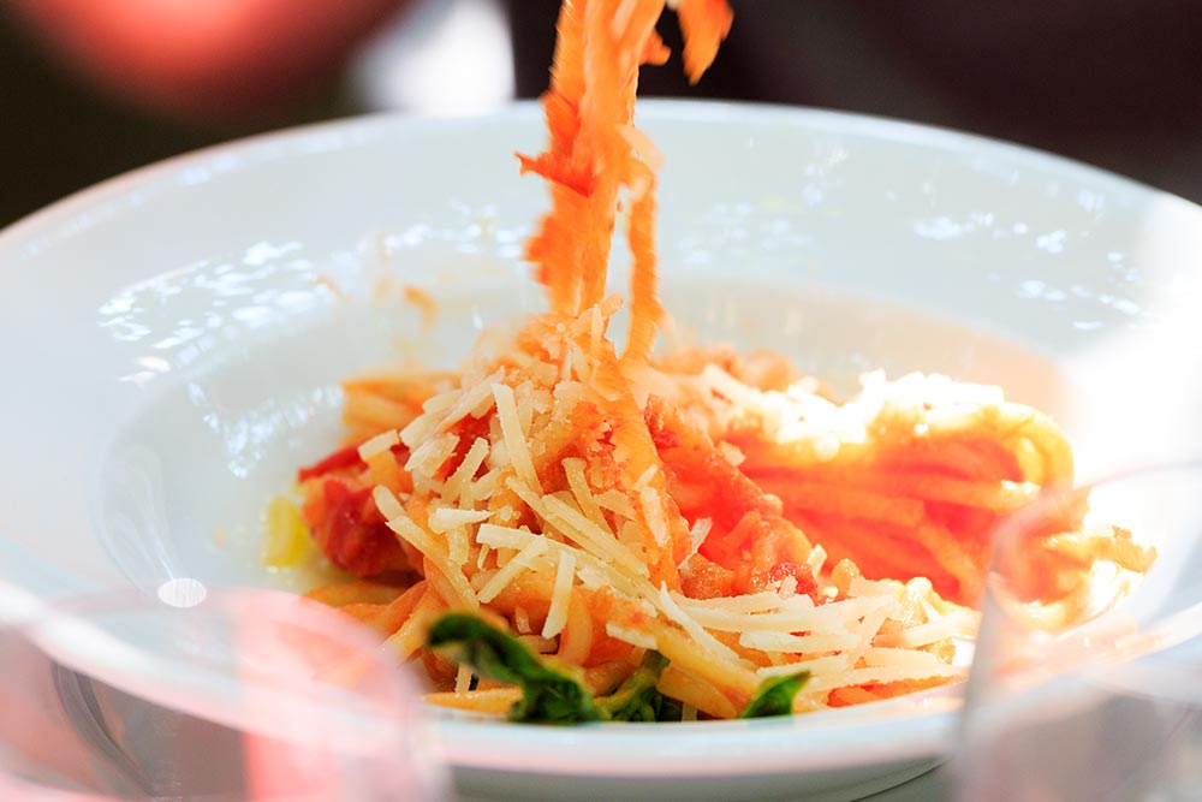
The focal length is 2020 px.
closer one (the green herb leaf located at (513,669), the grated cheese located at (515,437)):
the green herb leaf
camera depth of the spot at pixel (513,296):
61 cm
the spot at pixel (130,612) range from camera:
31 cm
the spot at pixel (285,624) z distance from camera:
30 cm
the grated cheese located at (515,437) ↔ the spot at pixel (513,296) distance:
16 cm
